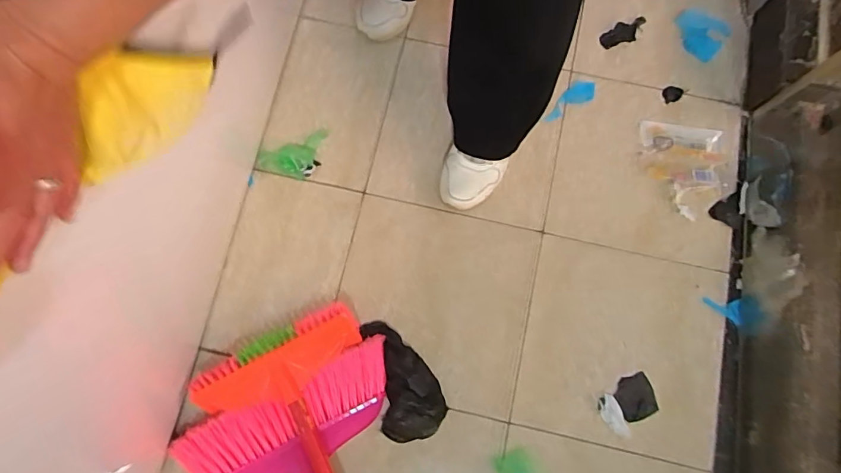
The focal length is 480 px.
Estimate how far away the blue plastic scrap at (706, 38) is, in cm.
85.0
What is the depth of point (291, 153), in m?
0.789
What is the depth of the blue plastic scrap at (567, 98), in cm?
83.3
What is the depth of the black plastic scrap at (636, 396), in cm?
70.7
